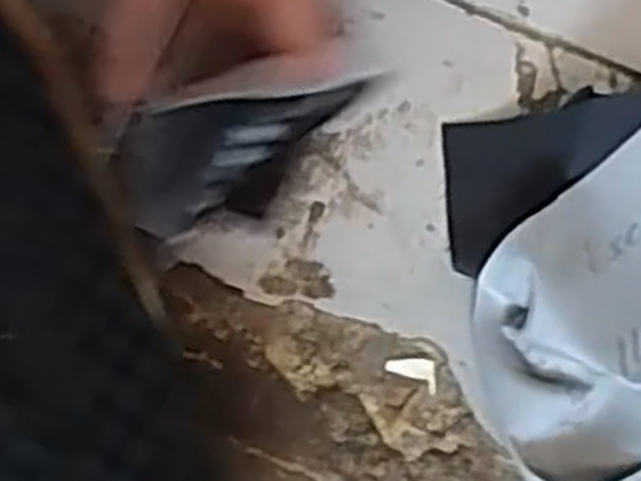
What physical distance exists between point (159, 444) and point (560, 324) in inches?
10.11

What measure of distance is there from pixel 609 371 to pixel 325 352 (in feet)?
0.498

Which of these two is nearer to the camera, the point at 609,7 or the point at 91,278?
the point at 91,278

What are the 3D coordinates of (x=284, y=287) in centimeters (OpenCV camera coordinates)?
(-2.1, 2.7, 61.0)

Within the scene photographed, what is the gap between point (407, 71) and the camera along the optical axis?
0.656 meters

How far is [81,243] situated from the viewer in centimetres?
43.2

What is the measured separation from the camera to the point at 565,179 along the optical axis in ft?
2.042

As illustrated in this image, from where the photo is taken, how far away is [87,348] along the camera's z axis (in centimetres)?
42.2

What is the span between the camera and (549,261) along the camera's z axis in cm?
60.6

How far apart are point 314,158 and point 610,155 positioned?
162 mm

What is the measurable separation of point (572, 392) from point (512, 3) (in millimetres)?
240

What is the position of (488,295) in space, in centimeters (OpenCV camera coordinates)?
(9.3, 3.2, 61.2)

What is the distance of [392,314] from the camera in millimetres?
612

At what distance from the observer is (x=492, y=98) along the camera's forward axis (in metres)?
0.661

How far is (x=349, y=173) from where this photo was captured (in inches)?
24.96

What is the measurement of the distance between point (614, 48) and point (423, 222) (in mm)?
160

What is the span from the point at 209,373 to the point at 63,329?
0.615 ft

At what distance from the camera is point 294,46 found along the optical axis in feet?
1.416

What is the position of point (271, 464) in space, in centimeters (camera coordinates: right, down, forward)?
(-2.7, 12.7, 59.1)
